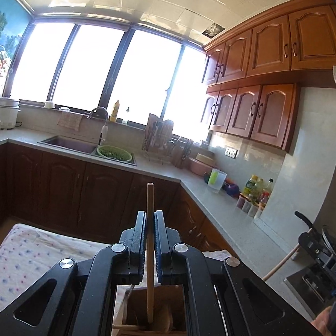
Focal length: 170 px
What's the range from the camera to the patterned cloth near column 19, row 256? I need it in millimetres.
254
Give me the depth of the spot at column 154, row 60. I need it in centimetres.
165.0
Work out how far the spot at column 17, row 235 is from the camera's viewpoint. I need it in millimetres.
305
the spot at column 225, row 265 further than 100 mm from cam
No
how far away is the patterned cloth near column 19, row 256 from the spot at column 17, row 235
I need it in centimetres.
8.2
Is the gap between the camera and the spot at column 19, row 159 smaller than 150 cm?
Yes
